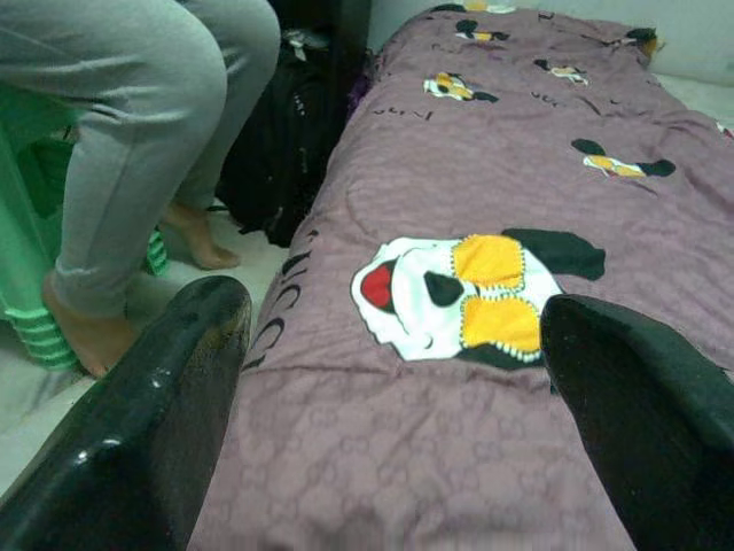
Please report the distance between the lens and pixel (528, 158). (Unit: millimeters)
approximately 648 millimeters
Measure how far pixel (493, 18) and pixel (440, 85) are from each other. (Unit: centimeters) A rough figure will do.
approximately 49 centimeters
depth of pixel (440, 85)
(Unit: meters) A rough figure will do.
approximately 0.87 meters
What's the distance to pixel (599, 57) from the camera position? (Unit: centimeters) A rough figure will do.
approximately 116 centimeters
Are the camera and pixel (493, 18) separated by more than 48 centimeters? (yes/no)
yes
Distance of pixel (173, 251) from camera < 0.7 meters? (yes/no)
no
